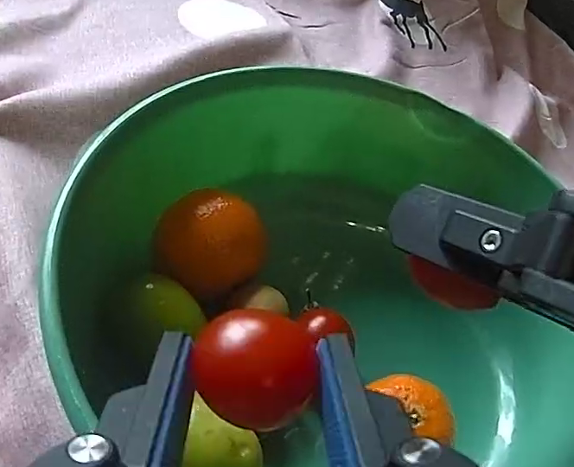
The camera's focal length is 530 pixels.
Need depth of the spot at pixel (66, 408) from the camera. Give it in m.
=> The depth is 0.108 m.
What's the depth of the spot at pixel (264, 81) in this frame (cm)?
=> Maybe 21.5 cm.
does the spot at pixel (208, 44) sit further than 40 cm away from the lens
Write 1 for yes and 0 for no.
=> 0
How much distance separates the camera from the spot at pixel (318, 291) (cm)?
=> 23.9 cm or so.
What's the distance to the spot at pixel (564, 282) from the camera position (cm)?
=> Depth: 7.1 cm.
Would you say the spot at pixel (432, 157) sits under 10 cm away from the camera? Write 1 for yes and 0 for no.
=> 0
